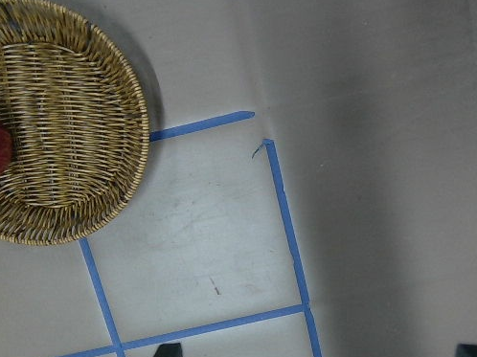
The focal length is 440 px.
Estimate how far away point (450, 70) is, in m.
0.474
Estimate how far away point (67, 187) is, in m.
0.494
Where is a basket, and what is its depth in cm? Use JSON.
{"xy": [70, 106], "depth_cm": 47.6}
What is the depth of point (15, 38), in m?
0.457
